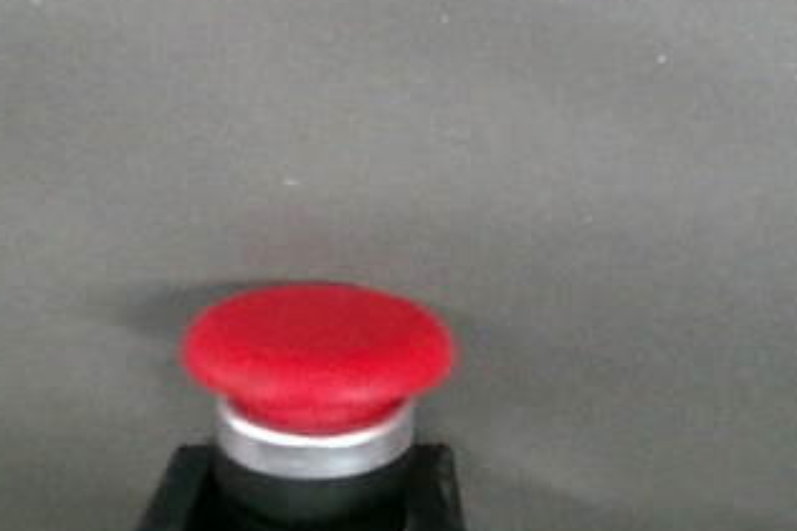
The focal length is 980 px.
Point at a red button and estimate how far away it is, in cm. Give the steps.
Pixel: (304, 355)
Edges: (183, 359), (451, 359)
Size in the image = 451 - 183 = 268 px
Actual size: about 3.9 cm
Distance = focal length * actual size / size in the image = 980 * 3.9 / 268 = 14.3 cm
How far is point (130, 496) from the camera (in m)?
0.169
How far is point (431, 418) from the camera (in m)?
0.166
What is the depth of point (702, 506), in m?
0.168
